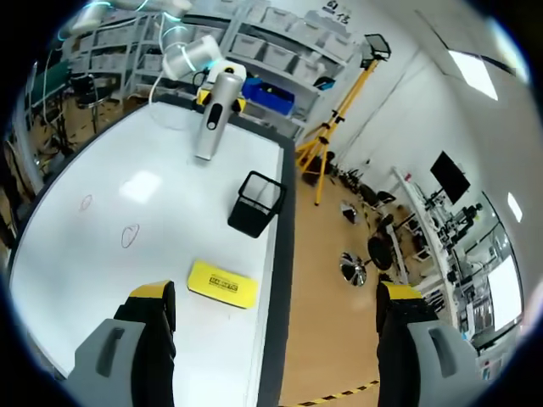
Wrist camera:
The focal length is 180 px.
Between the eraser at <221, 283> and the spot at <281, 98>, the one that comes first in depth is the eraser at <221, 283>.
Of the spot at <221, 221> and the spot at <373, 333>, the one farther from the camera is the spot at <373, 333>.
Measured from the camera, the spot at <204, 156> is 0.353m away.
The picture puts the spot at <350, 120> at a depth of 2.098m.
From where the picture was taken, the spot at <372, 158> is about 2.470m away.
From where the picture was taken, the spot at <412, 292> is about 0.066m away.
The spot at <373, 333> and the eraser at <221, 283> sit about 1.685m from each other.
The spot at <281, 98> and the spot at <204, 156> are 1.560m apart.
